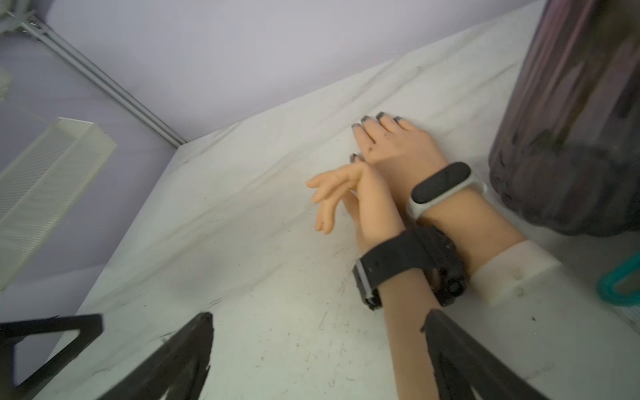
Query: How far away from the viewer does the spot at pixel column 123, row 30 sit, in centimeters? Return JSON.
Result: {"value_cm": 48.5}
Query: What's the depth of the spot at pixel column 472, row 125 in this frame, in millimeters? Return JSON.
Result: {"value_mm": 251}
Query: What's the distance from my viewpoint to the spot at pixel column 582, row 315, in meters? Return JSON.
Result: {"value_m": 0.144}
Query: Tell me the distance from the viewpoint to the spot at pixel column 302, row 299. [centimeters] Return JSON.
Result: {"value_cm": 24.4}
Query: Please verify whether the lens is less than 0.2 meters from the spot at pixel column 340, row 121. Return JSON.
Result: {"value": false}
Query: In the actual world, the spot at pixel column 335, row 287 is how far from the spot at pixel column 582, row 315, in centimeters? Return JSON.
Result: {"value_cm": 17.6}
